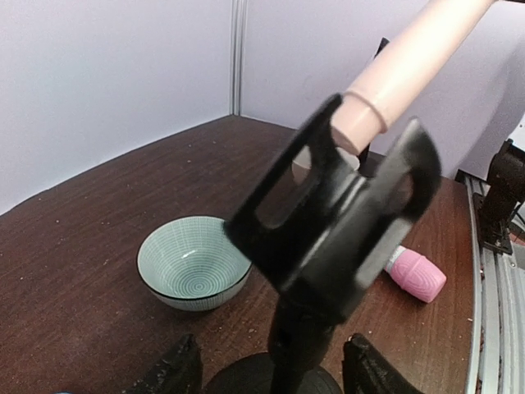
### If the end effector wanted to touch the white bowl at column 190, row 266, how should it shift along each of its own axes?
left: 8.6 cm; down: 8.7 cm; forward: 16.4 cm

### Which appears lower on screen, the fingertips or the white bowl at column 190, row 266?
the fingertips

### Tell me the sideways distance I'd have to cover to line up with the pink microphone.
right: 15.2 cm

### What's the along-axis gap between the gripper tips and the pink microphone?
15.4 cm

